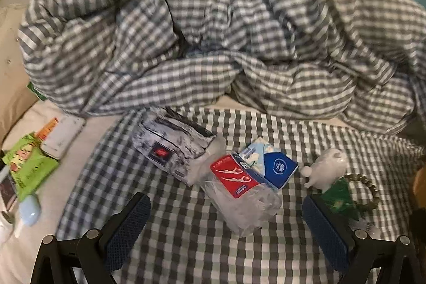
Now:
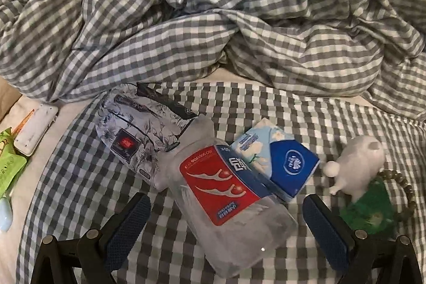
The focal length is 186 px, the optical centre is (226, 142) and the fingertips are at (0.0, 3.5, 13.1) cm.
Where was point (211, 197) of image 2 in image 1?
[231, 183]
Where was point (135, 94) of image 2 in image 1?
[165, 116]
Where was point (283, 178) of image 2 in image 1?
[272, 176]
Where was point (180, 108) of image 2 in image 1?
[201, 129]
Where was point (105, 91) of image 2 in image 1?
[133, 110]
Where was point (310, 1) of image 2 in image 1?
[297, 46]
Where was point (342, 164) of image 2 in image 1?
[313, 168]
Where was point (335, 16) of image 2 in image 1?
[316, 57]
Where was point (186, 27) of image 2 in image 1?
[203, 66]
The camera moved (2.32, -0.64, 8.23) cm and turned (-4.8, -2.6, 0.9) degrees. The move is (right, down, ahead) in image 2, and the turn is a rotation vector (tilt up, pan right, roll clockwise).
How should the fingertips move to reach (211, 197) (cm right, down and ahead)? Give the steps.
Match in image 1: (231, 183)
Lens distortion: small
Without the rotation = (231, 183) rotated by (4.8, 2.6, -0.9) degrees = (240, 167)
Parallax in y = 167 - 197 = -30 px
Pixels from centre = 167 - 142 = 25 px
Depth = (focal length * move down - pixels from centre * move ahead) / parallax = (186 * (-0.64) - 25 * 8.23) / (-30) = (-119.04 - 205.75) / (-30) = -324.79 / (-30) = 10.8 cm
Right of the camera = (x - centre x) * depth / focal length = (211 - 226) * 10.8 / 186 = -0.9 cm
Down from the camera = (y - centre y) * depth / focal length = (197 - 142) * 10.8 / 186 = 3.2 cm
From the fingertips = (right, down, depth) - fingertips = (-0.9, 3.2, 10.8) - (0.0, 3.5, 13.1) = (-0.9, -0.3, -2.3) cm
Between the fingers? yes
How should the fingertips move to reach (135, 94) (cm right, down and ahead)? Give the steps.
Match in image 1: (165, 116)
Lens distortion: too large to triangulate
Depth ≈ 18.6 cm
Right of the camera ≈ -10.1 cm
Down from the camera ≈ -5.3 cm
From the fingertips = (right, down, depth) - fingertips = (-10.1, -5.3, 18.6) - (0.0, 3.5, 13.1) = (-10.1, -8.8, 5.5) cm
Between the fingers? no
